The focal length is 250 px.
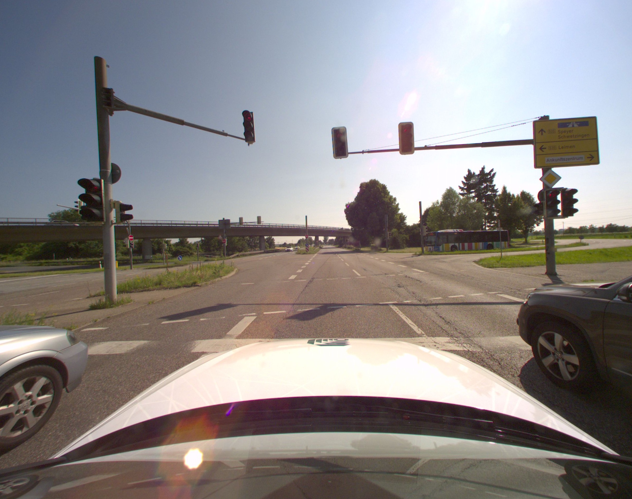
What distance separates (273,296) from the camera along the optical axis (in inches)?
300

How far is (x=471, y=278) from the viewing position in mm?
10120

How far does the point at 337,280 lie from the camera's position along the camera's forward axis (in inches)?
425

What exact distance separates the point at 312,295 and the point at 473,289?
5.05 meters

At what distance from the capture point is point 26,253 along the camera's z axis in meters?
80.1

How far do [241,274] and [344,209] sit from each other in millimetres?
41475

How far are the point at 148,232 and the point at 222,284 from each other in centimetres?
4912

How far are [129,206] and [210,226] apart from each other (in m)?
51.7

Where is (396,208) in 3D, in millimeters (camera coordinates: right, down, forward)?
(16191, -8182, 49816)

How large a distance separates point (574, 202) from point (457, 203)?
38.8 meters

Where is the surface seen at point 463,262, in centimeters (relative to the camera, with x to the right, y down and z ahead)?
(1067, 92, 1786)

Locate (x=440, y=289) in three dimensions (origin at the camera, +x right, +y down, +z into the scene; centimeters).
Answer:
(401, 126, 802)

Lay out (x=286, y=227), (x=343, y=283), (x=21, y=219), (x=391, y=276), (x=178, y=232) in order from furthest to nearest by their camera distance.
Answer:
(x=286, y=227) > (x=178, y=232) > (x=21, y=219) > (x=391, y=276) > (x=343, y=283)

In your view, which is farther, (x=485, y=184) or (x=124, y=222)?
(x=485, y=184)

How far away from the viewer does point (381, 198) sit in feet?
163

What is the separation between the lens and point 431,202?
4771cm

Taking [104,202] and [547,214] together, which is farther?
[547,214]

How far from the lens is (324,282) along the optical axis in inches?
407

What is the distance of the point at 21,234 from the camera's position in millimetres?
38928

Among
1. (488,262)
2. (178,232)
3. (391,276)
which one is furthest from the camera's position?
(178,232)

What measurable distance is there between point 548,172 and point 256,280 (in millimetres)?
13356

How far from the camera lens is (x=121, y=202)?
719 cm

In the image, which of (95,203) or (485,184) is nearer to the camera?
(95,203)
